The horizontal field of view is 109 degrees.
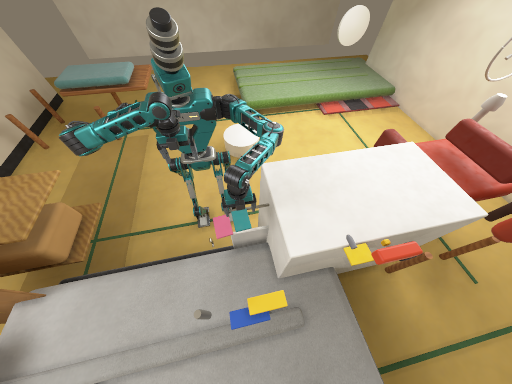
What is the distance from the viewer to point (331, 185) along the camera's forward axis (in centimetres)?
92.9

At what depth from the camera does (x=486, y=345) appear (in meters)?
1.28

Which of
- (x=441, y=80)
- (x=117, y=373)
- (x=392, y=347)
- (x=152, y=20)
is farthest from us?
(x=441, y=80)

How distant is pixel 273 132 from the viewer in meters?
0.71

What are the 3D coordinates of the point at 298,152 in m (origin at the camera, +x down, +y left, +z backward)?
(-0.504, -0.542, -2.355)

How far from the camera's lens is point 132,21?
3.56 meters

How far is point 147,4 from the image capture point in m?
3.42

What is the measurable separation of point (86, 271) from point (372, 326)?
2258 millimetres

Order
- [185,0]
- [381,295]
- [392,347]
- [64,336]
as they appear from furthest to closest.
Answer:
[185,0] → [381,295] → [392,347] → [64,336]

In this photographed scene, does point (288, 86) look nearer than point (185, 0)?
Yes

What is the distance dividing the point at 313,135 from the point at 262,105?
872 mm

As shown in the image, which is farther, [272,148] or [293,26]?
[293,26]

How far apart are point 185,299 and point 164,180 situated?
4.688ft

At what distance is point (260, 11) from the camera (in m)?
3.82

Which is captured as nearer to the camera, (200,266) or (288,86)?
(200,266)

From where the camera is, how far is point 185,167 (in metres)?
1.18

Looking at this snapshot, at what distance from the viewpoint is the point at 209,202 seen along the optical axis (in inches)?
75.24

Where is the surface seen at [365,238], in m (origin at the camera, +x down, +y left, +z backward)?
(0.195, -0.458, -0.772)

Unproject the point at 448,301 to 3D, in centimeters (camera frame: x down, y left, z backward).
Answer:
(85.0, -149.4, -143.2)

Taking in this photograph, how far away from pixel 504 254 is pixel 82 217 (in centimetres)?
359.4

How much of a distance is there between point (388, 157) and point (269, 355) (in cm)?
120.7

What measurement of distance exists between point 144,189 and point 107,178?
18.68 inches

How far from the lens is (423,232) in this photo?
2.797ft
